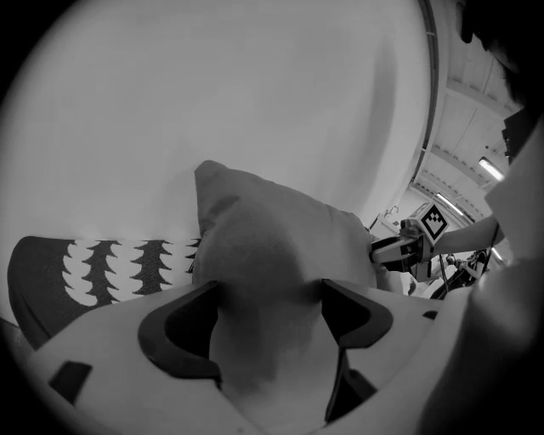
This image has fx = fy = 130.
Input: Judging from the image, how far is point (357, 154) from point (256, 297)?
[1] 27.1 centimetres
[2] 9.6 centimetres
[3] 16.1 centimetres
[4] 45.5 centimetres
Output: 4
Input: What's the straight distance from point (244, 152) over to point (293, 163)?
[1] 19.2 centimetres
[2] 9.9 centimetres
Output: 2
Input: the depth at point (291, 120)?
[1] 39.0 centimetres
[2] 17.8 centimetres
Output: 2
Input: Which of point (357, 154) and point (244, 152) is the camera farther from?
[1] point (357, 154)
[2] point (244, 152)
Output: 1
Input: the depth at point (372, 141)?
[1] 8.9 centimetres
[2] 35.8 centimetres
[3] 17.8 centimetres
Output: 2
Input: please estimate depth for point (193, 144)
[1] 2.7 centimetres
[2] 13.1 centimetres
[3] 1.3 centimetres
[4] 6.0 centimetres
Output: 2
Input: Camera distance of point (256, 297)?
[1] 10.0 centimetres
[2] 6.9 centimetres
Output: 1
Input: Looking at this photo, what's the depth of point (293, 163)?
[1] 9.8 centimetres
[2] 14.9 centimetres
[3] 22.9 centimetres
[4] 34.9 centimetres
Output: 3
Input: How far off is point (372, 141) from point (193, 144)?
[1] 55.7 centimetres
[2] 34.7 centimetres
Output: 1
